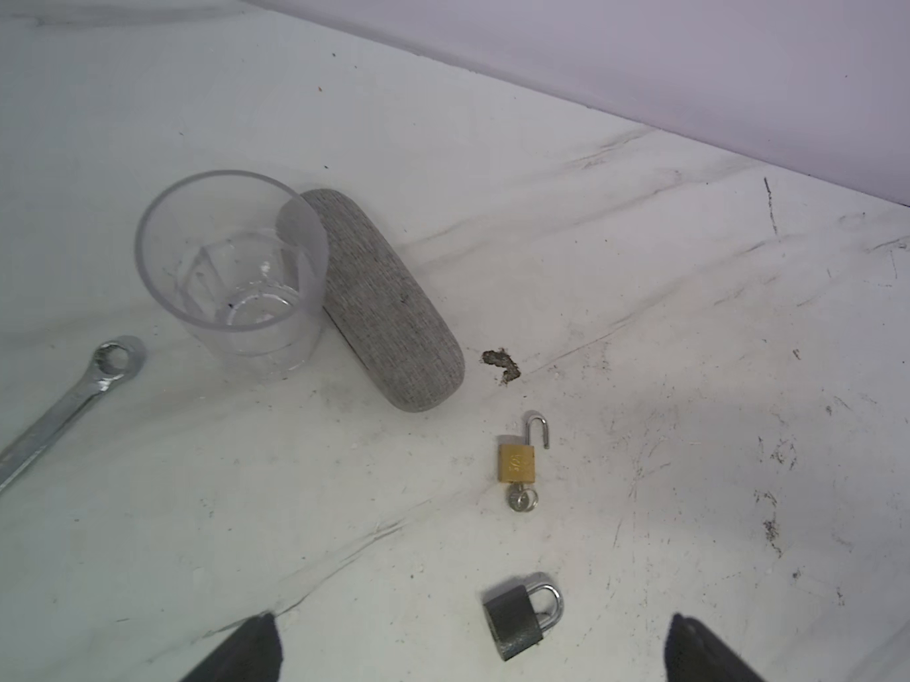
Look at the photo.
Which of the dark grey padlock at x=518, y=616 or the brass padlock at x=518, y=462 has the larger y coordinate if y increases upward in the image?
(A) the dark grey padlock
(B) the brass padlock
(B) the brass padlock
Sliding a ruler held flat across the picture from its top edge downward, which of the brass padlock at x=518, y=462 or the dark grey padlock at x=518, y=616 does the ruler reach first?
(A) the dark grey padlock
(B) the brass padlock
(B) the brass padlock
